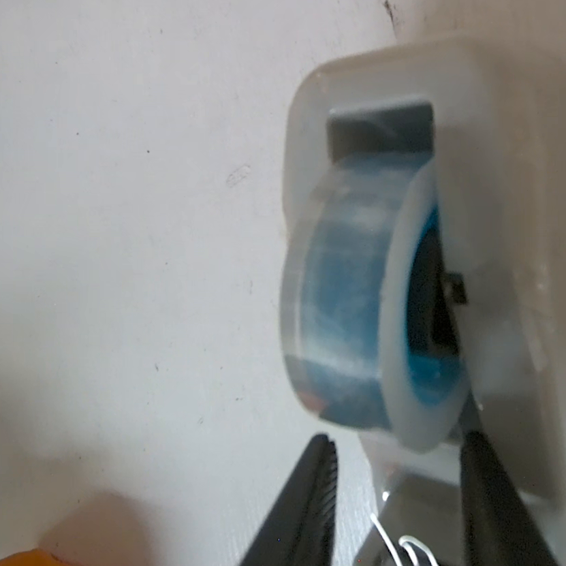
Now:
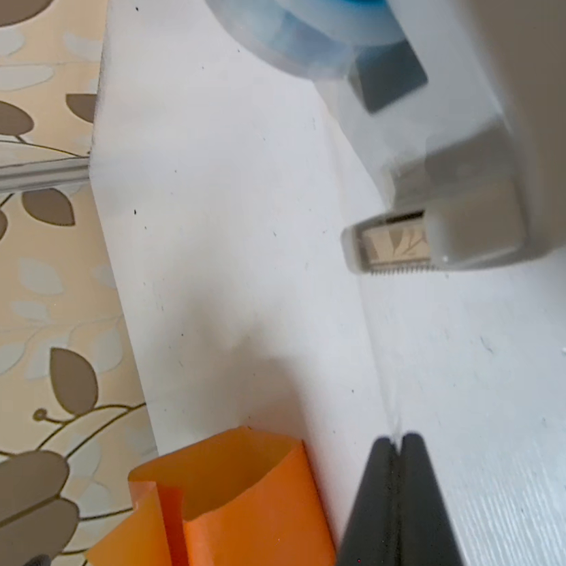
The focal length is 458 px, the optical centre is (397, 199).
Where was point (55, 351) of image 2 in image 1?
out of view
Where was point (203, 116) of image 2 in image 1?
[67, 186]
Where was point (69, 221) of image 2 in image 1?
out of view
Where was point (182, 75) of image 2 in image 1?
[39, 120]
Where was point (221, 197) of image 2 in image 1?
[75, 289]
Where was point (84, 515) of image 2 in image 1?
out of view
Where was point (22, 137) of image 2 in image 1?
out of view
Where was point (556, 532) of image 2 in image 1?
out of view
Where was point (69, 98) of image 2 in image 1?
out of view
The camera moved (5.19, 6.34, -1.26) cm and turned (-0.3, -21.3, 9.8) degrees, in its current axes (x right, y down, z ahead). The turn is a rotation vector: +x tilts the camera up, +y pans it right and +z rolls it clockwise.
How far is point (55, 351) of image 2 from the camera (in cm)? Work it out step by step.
Match in image 1: out of view, so can't triangulate
Estimated depth ≈ 73.9 cm
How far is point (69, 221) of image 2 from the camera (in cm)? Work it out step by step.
Match in image 1: out of view, so can't triangulate
Estimated depth ≈ 80.1 cm
